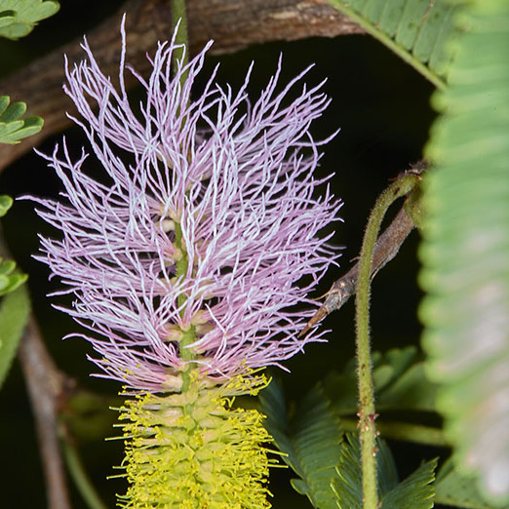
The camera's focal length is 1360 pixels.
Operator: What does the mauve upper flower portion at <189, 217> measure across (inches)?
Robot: Best guess: 1.0 inches.
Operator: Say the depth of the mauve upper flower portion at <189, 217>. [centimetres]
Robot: Depth: 10.8 centimetres.
